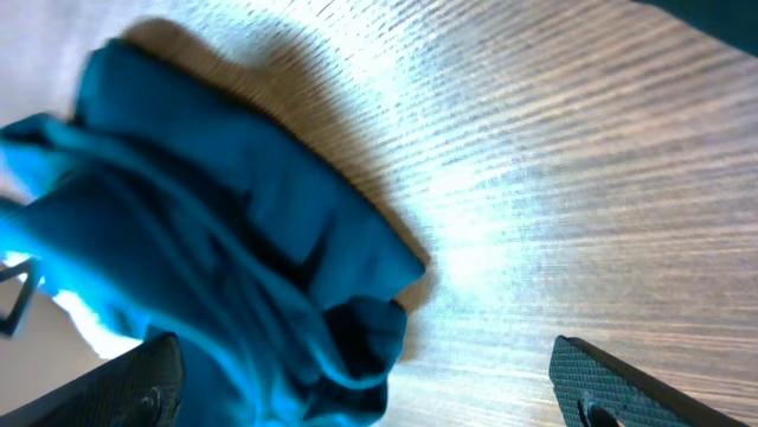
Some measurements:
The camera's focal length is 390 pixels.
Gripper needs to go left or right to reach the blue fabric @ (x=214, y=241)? left
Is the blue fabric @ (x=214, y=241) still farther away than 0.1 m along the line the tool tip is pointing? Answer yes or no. no
